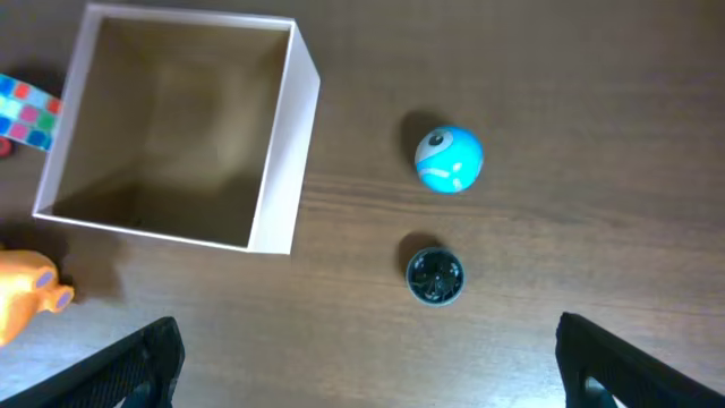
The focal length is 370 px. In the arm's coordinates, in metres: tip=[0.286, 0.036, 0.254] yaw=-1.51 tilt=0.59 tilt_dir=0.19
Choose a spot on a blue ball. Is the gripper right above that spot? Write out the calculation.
Blue ball: at (449, 158)
Where the gripper would land: (385, 281)
Offset right in the picture: about 0.056 m
Offset up in the picture: about 0.106 m
Picture right, in the arm's axes = (cos(yaw), sin(yaw)) = (cos(-1.51), sin(-1.51)) = (0.061, -0.998)
Picture up, in the arm's axes = (-sin(yaw), cos(yaw)) = (0.998, 0.061)
Move = offset right * picture right + offset up * picture up = 0.056 * (0.061, -0.998) + 0.106 * (0.998, 0.061) = (0.109, -0.049) m
Target = tip + move = (0.286, 0.036) + (0.109, -0.049) = (0.395, -0.013) m
Distance to move = sqrt(0.109^2 + (-0.049)^2) = 0.120 m
Lined up (within 0.02 m)? 0.120 >= 0.02, so no
